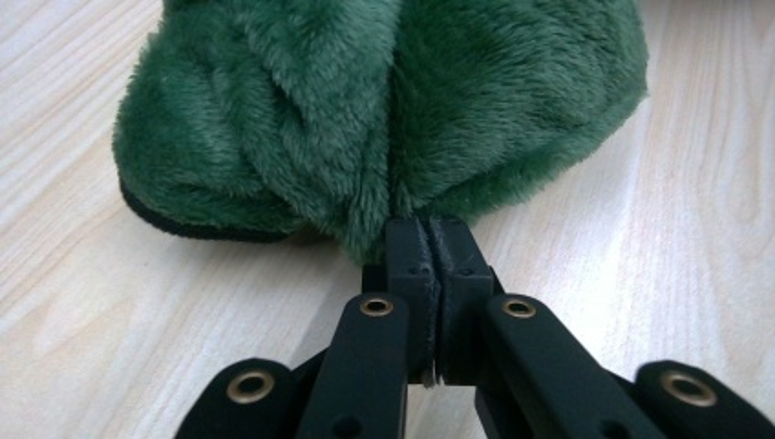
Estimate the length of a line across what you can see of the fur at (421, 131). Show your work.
Real size: about 12.1 cm
Endpoints: (116, 131), (613, 131)
Size in pixels = 613 - 116 = 497 px
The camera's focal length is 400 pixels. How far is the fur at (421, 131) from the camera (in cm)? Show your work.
Depth = focal length * real size / size in pixels = 400 * 12.1 / 497 = 9.7 cm
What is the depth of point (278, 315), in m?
0.12
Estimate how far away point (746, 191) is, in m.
0.14
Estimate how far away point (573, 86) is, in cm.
9.9
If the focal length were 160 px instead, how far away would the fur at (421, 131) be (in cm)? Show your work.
Depth = focal length * real size / size in pixels = 160 * 12.1 / 497 = 3.9 cm
